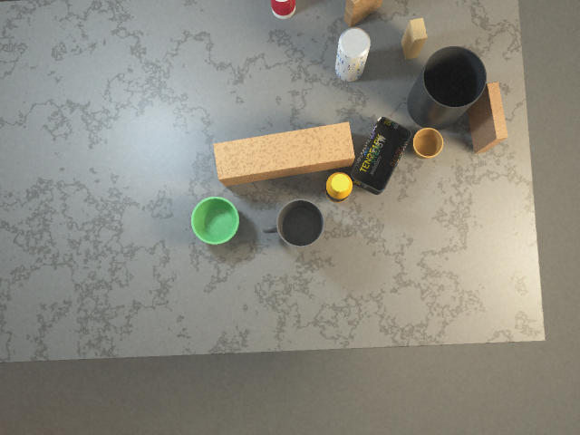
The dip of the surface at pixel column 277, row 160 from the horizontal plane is 0 degrees.
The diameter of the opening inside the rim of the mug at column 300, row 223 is 8 centimeters.
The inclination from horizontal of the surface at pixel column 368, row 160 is 0 degrees.
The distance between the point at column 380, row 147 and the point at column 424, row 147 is 8 centimeters.
